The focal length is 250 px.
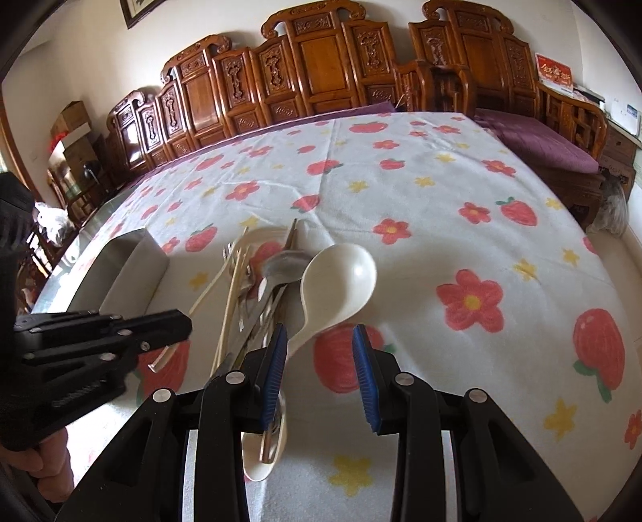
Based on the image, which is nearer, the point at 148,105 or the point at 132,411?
the point at 132,411

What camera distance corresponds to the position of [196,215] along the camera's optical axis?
33.7 cm

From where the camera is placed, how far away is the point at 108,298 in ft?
0.57

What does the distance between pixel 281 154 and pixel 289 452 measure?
1.457ft

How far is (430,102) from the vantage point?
0.50 metres

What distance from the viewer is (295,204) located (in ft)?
0.93

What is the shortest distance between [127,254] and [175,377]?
0.22m

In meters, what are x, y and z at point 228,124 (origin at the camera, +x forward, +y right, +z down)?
(1.105, -0.497, -0.796)

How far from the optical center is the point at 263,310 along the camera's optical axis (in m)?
0.18

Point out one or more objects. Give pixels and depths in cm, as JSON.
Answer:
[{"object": "white spoon", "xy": [337, 281], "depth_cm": 18.0}]

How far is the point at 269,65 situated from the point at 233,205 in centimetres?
109.9

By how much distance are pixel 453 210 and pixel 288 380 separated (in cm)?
21.8

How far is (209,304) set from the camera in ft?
0.69

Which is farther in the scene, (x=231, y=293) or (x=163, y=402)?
(x=231, y=293)

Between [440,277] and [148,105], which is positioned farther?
[148,105]

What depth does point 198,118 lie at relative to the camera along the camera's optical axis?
1094 mm

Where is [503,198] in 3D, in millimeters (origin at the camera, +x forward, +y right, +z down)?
(217, 211, -84)

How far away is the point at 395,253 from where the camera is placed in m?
0.20
